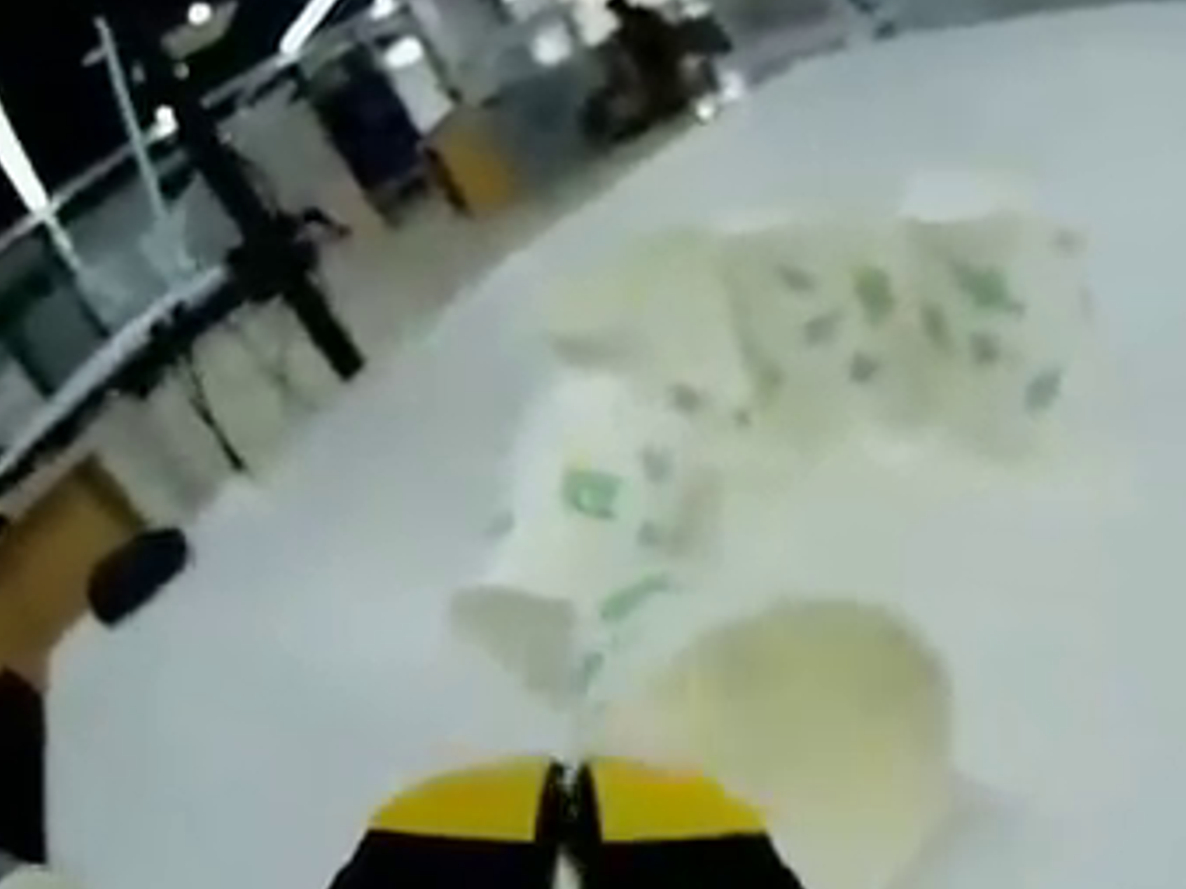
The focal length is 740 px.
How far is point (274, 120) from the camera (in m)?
5.39
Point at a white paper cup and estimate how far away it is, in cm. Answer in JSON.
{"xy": [603, 523], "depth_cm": 21.5}
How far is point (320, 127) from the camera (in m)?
5.47
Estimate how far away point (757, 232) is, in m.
0.24
